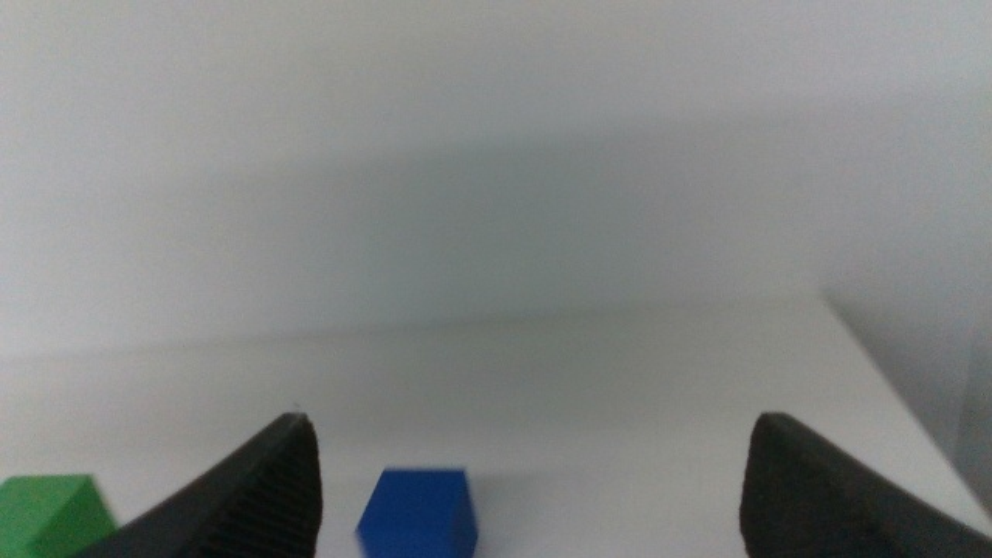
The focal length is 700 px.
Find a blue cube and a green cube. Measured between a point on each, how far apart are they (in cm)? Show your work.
Blue cube: at (419, 518), depth ≈ 36.7 cm
Green cube: at (56, 520), depth ≈ 33.3 cm
Gap across the image ≈ 16.9 cm
Depth gap = 36.7 − 33.3 = 3.4 cm
Distance = √(gap across the image² + depth gap²) = √(16.9² + 3.4²) = 17.2 cm
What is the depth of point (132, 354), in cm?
70.1
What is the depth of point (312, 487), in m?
0.115
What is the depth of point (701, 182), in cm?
60.5
